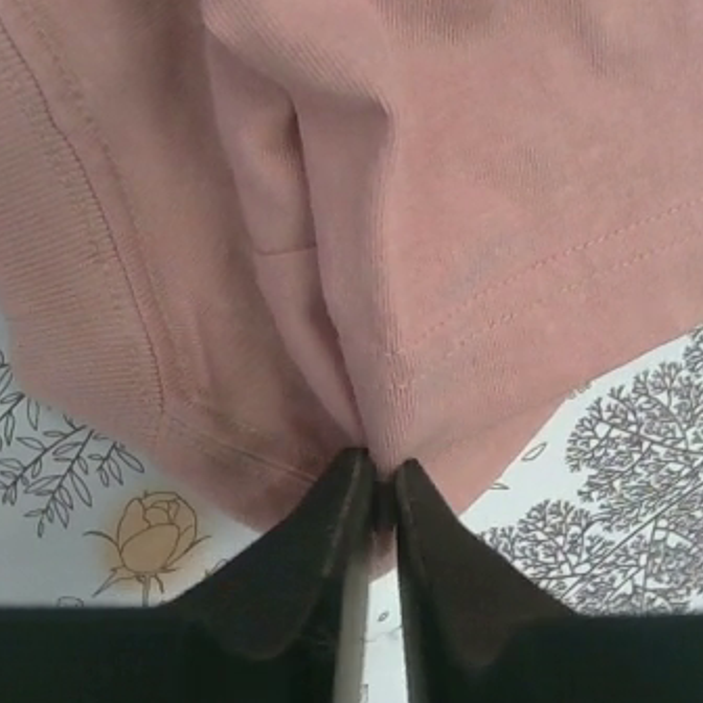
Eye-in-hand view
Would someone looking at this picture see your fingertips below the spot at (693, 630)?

No.

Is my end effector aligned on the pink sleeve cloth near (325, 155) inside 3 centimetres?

no

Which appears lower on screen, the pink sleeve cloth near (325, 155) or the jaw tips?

In the photo, the jaw tips appear lower than the pink sleeve cloth near (325, 155).

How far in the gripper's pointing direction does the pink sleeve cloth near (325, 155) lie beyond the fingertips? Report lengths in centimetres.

That'd be 2.6 centimetres.

